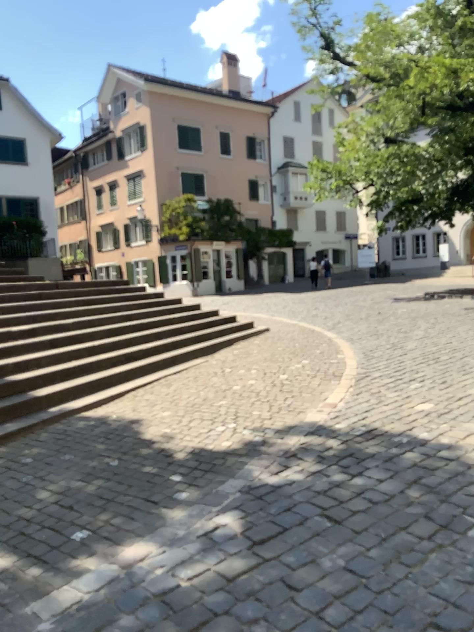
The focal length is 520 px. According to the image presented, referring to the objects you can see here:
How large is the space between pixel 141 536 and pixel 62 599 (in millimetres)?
614

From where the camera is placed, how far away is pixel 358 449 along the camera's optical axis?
4070 mm

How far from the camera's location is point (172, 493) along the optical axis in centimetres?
350

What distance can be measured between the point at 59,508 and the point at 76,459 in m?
0.80

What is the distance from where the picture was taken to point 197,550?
277 centimetres

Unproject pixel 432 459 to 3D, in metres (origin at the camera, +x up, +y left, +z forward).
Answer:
(-1.05, -1.40, 3.78)

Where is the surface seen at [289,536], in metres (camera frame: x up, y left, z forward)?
(-1.21, -0.28, 2.85)

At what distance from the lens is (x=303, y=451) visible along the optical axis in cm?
409

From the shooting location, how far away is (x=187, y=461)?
4.02 metres

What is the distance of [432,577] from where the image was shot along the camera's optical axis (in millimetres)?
2393

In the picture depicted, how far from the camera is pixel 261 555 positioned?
2670mm

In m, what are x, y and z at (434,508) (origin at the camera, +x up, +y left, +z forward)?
(-1.13, -1.14, 3.04)

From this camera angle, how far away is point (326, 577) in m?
2.45

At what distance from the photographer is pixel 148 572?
8.55 feet
